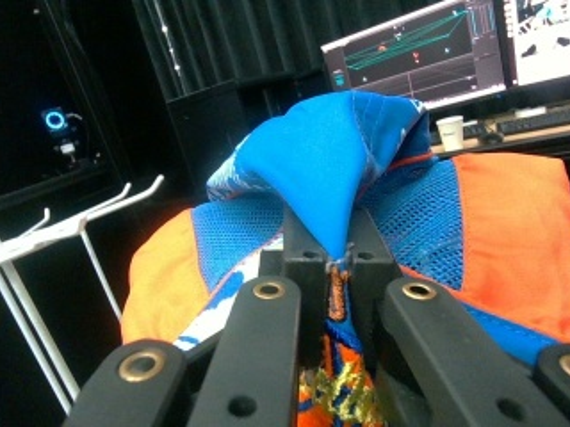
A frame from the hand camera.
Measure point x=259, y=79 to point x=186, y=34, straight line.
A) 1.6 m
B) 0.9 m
B) 0.9 m

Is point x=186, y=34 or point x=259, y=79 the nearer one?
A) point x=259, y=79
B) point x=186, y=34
A) point x=259, y=79

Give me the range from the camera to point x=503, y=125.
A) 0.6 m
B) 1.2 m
B) 1.2 m

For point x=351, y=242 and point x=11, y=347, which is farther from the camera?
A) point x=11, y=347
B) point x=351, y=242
A) point x=11, y=347

